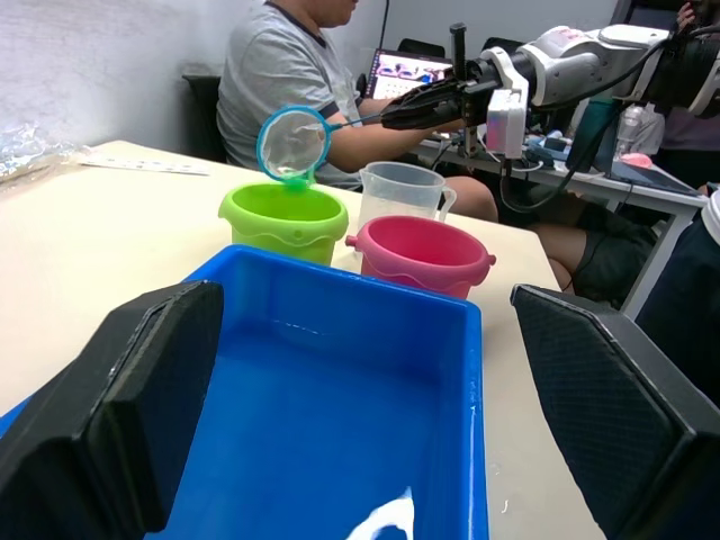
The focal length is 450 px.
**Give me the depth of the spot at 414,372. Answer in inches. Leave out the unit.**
12.9

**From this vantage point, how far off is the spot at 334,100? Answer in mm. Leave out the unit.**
952

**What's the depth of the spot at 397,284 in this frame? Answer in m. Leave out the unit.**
0.354

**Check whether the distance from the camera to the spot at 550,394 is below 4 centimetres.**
no

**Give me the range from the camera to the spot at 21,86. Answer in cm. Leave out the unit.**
64.0

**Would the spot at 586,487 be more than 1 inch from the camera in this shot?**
yes

